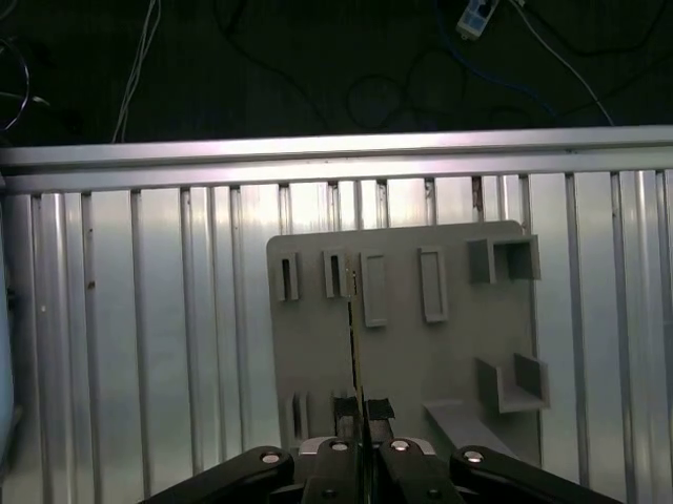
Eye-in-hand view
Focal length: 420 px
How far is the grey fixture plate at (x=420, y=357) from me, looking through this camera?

About 0.332 meters.

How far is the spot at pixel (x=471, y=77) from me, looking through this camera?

About 1.203 meters.

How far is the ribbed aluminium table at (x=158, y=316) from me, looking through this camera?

About 0.334 meters.

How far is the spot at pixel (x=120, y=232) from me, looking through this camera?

About 0.334 meters.

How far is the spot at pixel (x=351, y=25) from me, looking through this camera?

About 1.190 meters.

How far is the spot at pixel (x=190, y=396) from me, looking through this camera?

About 0.334 meters.

